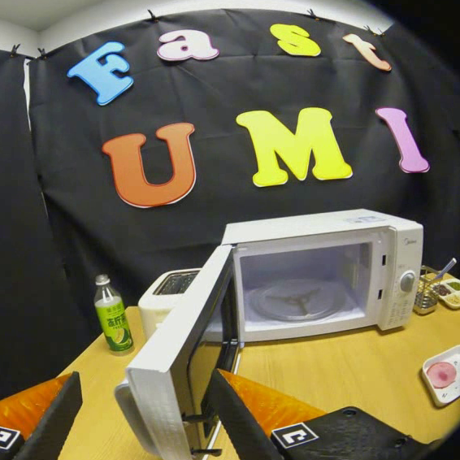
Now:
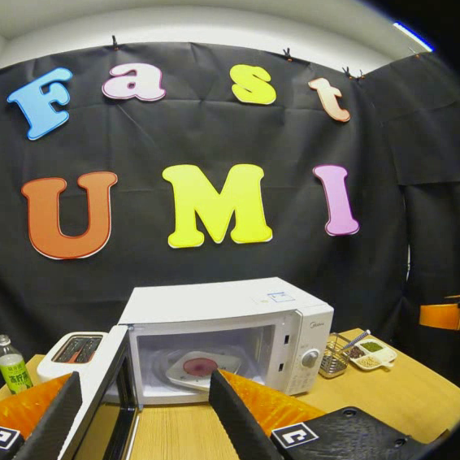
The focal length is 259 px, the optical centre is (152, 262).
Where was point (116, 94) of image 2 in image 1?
[173, 57]
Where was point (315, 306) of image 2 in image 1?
[407, 223]
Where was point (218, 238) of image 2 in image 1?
[301, 175]
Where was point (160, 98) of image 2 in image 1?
[215, 56]
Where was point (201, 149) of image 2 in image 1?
[266, 96]
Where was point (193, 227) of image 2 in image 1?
[276, 167]
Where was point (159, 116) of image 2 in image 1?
[219, 71]
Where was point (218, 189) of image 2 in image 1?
[292, 131]
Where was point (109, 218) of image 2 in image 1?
[192, 163]
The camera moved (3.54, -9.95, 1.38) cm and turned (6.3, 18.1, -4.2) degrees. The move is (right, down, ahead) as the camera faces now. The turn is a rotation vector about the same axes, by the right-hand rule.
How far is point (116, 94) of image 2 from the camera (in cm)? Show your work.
In image 1: (173, 57)
Lens distortion: too large to triangulate
Estimated depth ~ 71.0 cm
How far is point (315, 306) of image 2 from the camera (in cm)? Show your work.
In image 1: (407, 223)
Lens distortion: too large to triangulate
Estimated depth ~ 39.7 cm
